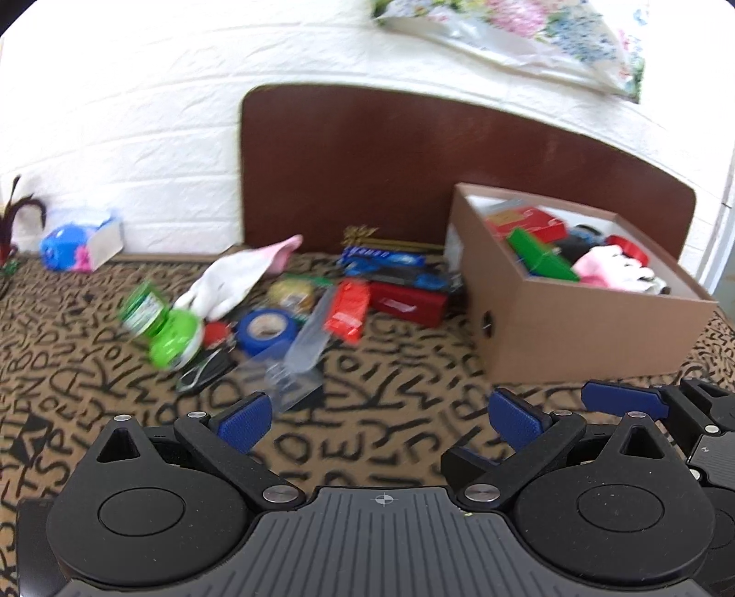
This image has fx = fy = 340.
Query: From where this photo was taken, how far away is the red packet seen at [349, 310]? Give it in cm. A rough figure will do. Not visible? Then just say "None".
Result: 36
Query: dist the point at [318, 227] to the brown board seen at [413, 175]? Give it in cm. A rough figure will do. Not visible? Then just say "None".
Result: 16
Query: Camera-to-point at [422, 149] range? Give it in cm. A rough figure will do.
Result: 44
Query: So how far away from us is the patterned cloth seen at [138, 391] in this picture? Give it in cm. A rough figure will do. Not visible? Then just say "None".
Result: 25
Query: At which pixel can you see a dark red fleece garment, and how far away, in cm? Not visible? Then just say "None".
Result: None
